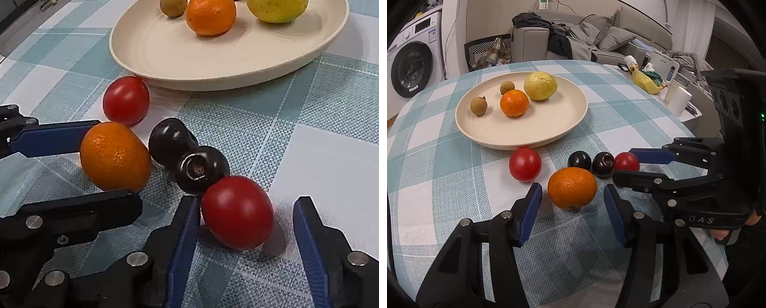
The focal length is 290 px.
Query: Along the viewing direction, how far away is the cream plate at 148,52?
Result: 22.9 centimeters.
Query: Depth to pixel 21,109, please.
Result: 24.8 centimeters.
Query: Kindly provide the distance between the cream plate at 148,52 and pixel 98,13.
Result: 17.0 centimeters.
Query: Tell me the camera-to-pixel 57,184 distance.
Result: 18.0 centimeters.
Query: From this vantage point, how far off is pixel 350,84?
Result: 16.0 centimeters.
